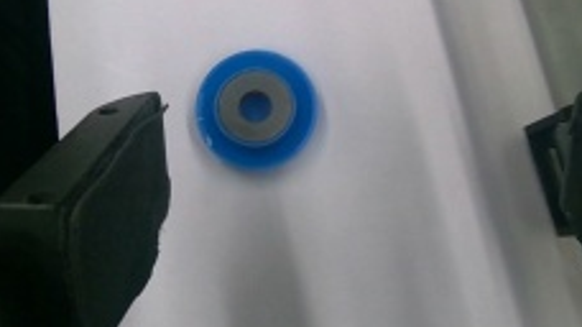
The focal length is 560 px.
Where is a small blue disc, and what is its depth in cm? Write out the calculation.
Location: (259, 95)
Opposite edges: (197, 111), (315, 111)
Size in the image = 315 - 197 = 118 px
True size: about 2.7 cm
Distance from the camera = focal length * true size / size in the image = 560 * 2.7 / 118 = 12.8 cm
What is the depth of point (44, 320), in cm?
6.1
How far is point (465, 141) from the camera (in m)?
0.137
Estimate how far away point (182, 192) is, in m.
0.131
